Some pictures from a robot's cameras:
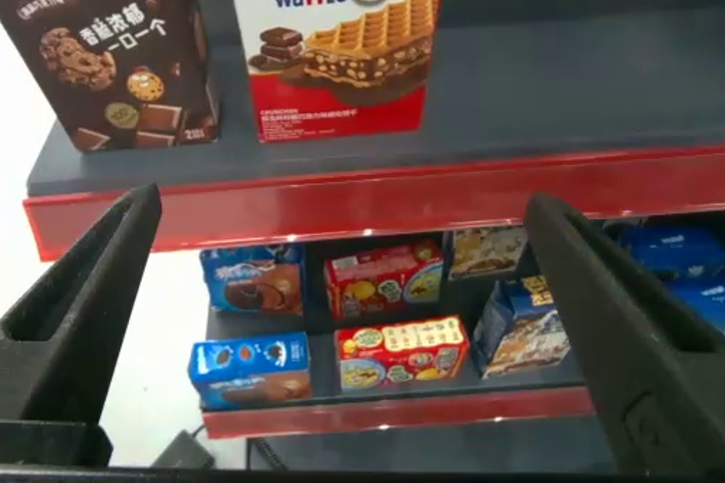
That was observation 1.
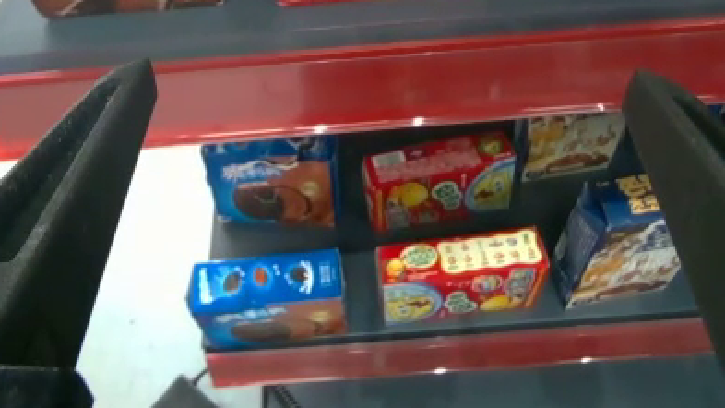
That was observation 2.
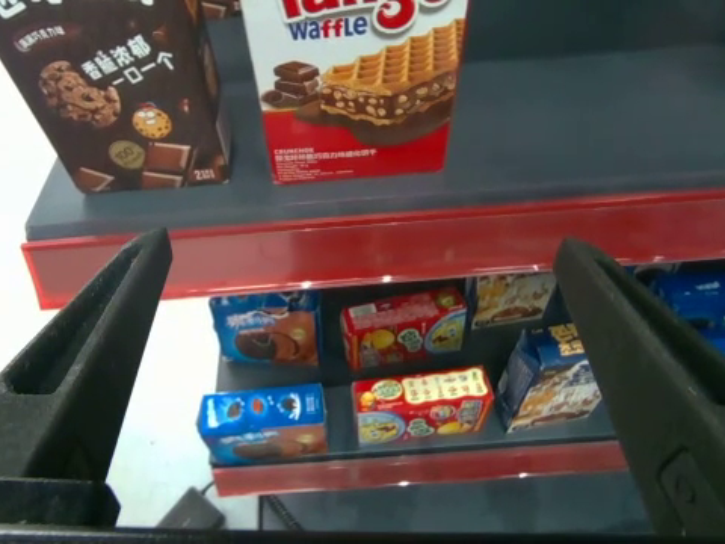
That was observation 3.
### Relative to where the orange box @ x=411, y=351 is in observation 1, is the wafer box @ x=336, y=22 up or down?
up

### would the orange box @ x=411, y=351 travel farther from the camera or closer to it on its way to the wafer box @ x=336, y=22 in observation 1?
closer

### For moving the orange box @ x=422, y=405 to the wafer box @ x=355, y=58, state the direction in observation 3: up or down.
up

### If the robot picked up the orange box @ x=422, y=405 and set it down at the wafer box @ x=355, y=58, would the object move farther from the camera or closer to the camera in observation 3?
closer

